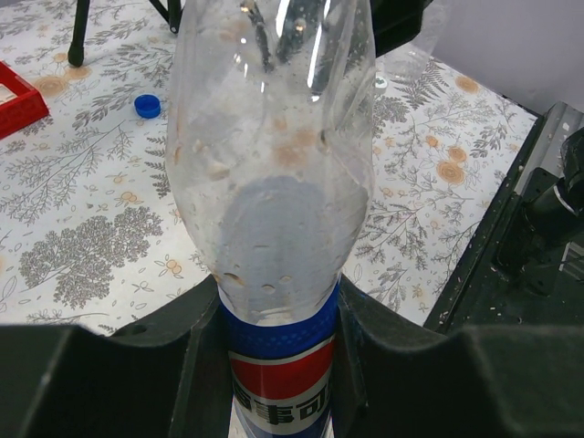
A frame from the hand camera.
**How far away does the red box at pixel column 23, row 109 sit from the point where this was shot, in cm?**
Roughly 39.3 centimetres from the viewpoint.

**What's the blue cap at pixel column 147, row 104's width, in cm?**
I'd say 3.0 centimetres.

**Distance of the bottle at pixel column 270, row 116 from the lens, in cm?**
Depth: 6.4 centimetres.

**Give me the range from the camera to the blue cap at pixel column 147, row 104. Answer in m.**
The blue cap at pixel column 147, row 104 sits about 0.442 metres away.

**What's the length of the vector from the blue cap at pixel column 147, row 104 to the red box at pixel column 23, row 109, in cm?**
About 13.1 centimetres.

